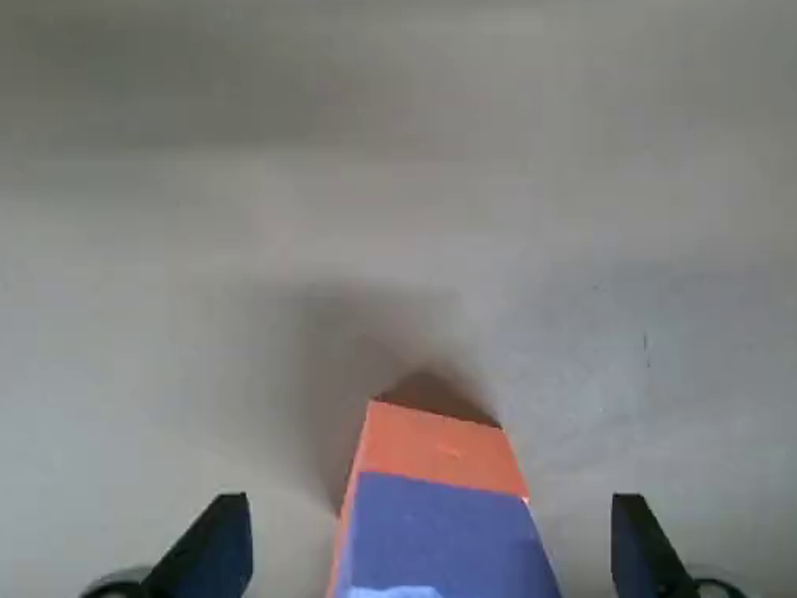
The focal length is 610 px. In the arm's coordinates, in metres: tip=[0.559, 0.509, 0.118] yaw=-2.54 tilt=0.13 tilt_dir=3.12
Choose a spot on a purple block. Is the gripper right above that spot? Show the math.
Purple block: at (444, 565)
Going straight down, the gripper lands at: (422, 361)
Gap right in the picture ≈ 0.002 m
Gap up in the picture ≈ -0.020 m
Picture right, in the arm's axes = (cos(yaw), sin(yaw)) = (cos(-2.54), sin(-2.54)) = (-0.824, -0.566)
Picture up, in the arm's axes = (-sin(yaw), cos(yaw)) = (0.566, -0.824)
Move = gap right * picture right + gap up * picture up = 0.002 * (-0.824, -0.566) + (-0.020) * (0.566, -0.824) = (-0.013, 0.015) m
New position = tip + move = (0.559, 0.509) + (-0.013, 0.015) = (0.546, 0.524) m
Length of the move = sqrt((-0.013)^2 + 0.015^2) = 0.01985 m
Lined up (within 0.02 m)? 0.01985 < 0.02, so yes
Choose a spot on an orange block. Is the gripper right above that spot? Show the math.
Orange block: at (436, 448)
Going straight down, the gripper lands at: (422, 361)
Gap right in the picture ≈ 0.004 m
Gap up in the picture ≈ -0.021 m
Picture right, in the arm's axes = (cos(yaw), sin(yaw)) = (cos(-2.54), sin(-2.54)) = (-0.824, -0.566)
Picture up, in the arm's axes = (-sin(yaw), cos(yaw)) = (0.566, -0.824)
Move = gap right * picture right + gap up * picture up = 0.004 * (-0.824, -0.566) + (-0.021) * (0.566, -0.824) = (-0.015, 0.015) m
New position = tip + move = (0.559, 0.509) + (-0.015, 0.015) = (0.544, 0.524) m
Length of the move = sqrt((-0.015)^2 + 0.015^2) = 0.021 m
Lined up (within 0.02 m)? 0.021 >= 0.02, so no
